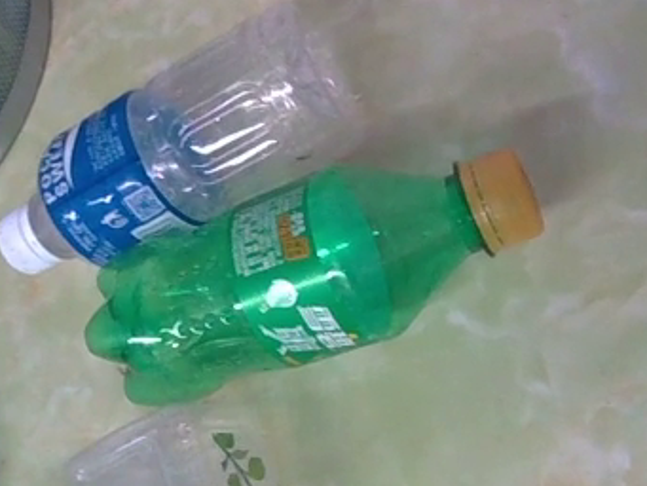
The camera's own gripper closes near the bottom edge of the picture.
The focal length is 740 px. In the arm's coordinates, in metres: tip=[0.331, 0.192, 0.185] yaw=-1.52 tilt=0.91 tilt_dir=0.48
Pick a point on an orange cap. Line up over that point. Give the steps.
Orange cap: at (501, 202)
Going straight down, the gripper lands at: (559, 475)
Error right in the image ≈ 0.003 m
Error up in the image ≈ 0.077 m
Image right, in the arm's axes = (cos(yaw), sin(yaw)) = (cos(-1.52), sin(-1.52)) = (0.051, -0.999)
Image up, in the arm's axes = (-sin(yaw), cos(yaw)) = (0.999, 0.051)
Move = error right × image right + error up × image up = 0.003 × (0.051, -0.999) + 0.077 × (0.999, 0.051) = (0.077, 0.001) m
New position = tip + move = (0.331, 0.192) + (0.077, 0.001) = (0.408, 0.193) m
Distance to move = √(0.077² + 0.001²) = 0.077 m
Lined up before the move (within 0.02 m)? 0.077 ≥ 0.02, so no
